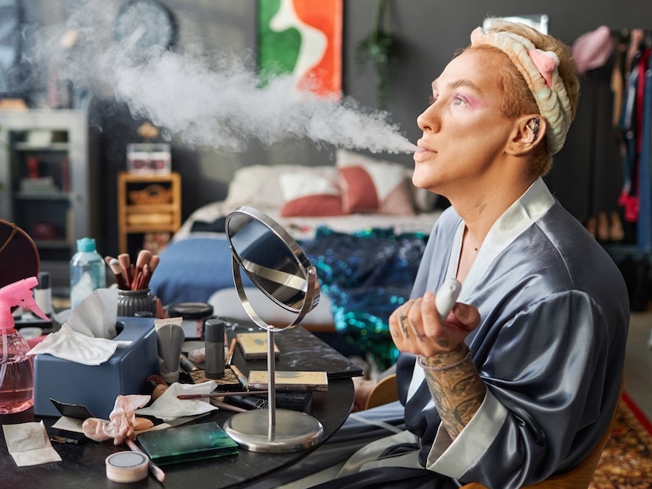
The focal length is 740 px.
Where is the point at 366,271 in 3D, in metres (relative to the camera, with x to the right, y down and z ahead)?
(0.18, 0.12, 3.36)

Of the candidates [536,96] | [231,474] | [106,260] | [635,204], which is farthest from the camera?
[635,204]

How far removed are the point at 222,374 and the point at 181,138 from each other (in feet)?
15.6

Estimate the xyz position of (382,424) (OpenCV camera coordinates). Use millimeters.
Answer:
(122, 390, 1608)

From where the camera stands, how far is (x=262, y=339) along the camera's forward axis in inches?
66.8

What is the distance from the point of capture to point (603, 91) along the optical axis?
5743 mm

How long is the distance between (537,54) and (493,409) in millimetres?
617

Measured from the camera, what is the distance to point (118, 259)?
1660mm

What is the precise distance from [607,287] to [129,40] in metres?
5.28

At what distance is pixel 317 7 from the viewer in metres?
5.81

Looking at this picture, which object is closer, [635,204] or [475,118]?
[475,118]

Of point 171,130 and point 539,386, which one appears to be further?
point 171,130

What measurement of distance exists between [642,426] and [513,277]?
2.29 meters

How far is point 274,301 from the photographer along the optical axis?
1.25 m

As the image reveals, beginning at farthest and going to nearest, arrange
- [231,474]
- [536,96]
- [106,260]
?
[106,260] > [536,96] > [231,474]

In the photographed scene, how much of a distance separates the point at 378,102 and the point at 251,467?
16.4ft

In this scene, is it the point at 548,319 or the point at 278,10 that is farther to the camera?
the point at 278,10

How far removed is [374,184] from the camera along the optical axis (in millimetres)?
5246

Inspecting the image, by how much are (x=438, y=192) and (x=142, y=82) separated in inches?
133

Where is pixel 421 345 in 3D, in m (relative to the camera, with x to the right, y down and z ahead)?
(0.14, 0.15, 1.12)

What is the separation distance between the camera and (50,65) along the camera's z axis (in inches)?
231

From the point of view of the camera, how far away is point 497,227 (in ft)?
4.55

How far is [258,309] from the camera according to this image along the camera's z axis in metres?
1.34
